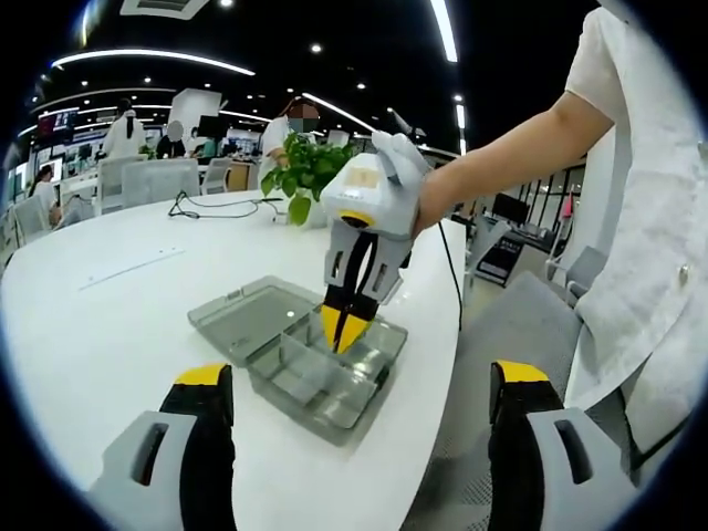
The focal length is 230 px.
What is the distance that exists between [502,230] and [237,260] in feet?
4.518

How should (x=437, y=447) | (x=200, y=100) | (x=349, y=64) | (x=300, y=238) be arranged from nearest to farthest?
(x=437, y=447) < (x=300, y=238) < (x=349, y=64) < (x=200, y=100)

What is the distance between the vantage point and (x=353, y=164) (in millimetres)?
164

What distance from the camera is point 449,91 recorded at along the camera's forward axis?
310.1cm

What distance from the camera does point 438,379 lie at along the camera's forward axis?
0.265 m

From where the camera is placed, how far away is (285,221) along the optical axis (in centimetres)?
74.8

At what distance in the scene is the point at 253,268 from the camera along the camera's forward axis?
1.416ft

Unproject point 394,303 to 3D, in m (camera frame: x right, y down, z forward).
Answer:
(0.065, 0.073, 0.426)

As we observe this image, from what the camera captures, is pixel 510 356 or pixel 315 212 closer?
pixel 510 356

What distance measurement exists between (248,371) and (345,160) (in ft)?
2.067

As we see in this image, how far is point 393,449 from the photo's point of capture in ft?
0.555

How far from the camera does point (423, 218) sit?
8.68 inches

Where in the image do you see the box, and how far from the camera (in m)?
(278, 371), 0.231 m

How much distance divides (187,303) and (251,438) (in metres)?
0.234

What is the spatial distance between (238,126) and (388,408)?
6.098m

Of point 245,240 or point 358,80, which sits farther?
point 358,80

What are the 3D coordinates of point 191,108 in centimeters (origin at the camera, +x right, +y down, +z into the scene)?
(-359.6, -333.2, 318.2)

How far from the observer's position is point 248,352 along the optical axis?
211mm
